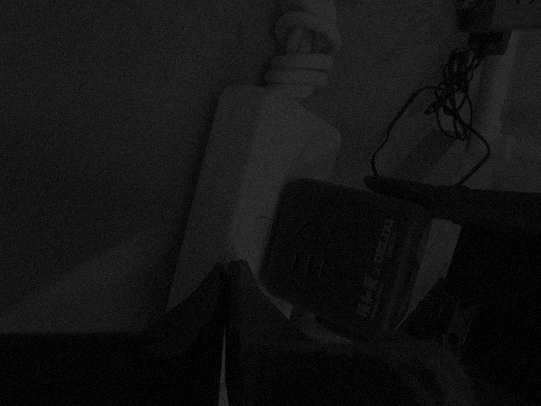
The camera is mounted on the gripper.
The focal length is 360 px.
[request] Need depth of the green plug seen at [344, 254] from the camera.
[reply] ~146mm
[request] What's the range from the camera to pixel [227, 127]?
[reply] ~151mm
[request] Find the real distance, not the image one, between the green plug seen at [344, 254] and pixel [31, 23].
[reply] ~135mm
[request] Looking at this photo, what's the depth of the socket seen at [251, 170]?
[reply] ~147mm
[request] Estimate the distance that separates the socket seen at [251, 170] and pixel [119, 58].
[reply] ~65mm
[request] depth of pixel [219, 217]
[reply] ~151mm
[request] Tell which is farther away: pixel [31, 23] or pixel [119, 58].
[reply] pixel [119, 58]
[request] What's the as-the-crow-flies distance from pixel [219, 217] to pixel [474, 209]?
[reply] ~107mm
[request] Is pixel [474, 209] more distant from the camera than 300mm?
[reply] no
